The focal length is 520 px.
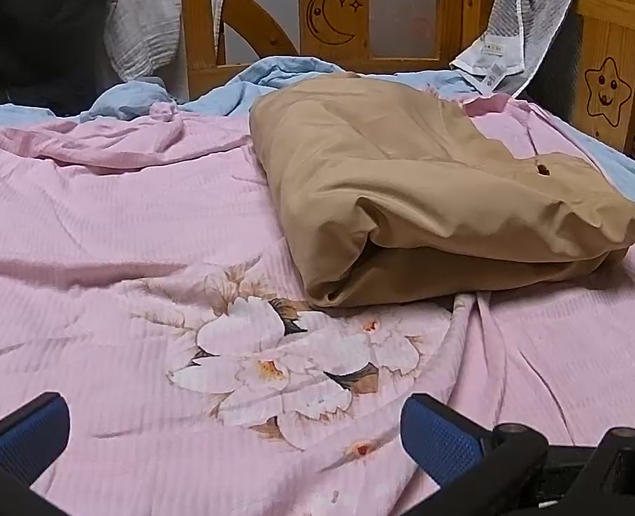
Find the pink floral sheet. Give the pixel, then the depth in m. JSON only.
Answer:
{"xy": [6, 276], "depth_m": 0.321}

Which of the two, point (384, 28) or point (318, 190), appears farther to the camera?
point (384, 28)

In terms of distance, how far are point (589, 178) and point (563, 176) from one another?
27 mm

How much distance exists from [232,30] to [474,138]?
87.1 cm

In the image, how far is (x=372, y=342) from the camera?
311 millimetres

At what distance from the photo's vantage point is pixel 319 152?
0.362m

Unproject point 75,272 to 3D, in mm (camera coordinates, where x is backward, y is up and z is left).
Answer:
(-333, -10, 167)

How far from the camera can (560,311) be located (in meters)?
0.344

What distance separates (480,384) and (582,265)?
152mm

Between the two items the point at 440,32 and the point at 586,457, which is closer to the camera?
the point at 586,457

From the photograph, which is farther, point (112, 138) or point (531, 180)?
point (112, 138)

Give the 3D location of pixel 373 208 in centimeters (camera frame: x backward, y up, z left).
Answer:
(-31.1, 2.9, -3.4)

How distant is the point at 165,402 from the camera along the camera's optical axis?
25.3 centimetres

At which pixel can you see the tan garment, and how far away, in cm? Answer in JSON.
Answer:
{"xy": [432, 200], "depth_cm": 31.9}

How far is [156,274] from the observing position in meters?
0.352

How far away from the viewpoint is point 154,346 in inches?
11.46

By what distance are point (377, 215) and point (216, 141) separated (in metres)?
0.318

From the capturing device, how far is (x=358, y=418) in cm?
25.5

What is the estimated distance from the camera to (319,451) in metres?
0.225
